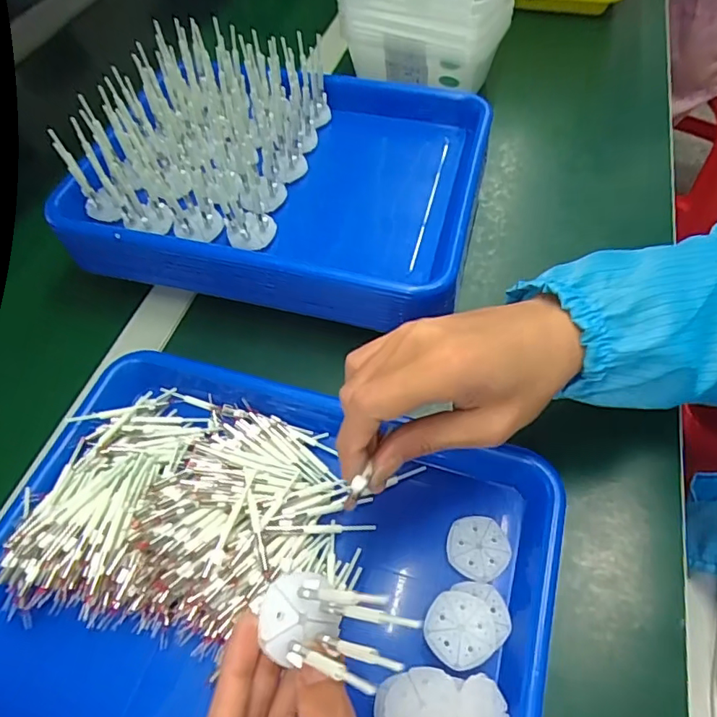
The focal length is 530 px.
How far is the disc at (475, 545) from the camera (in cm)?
33.0
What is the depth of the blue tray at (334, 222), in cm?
46.7
